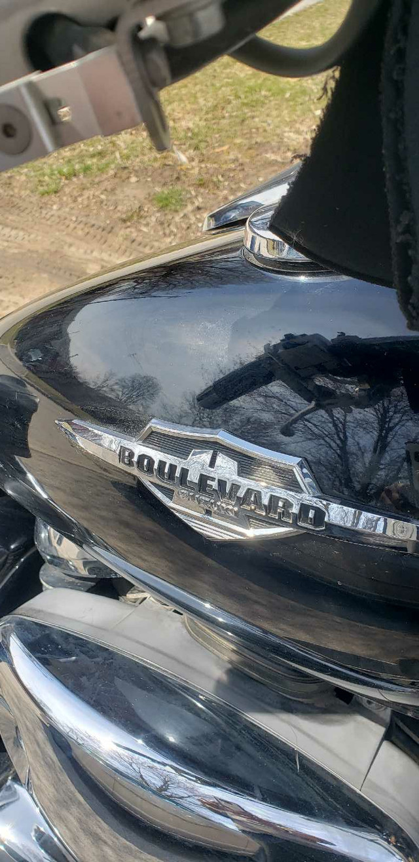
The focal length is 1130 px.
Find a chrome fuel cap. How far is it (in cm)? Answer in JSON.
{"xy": [273, 247], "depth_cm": 82.4}
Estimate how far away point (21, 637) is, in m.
0.937
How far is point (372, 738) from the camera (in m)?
0.849
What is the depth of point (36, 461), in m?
0.939
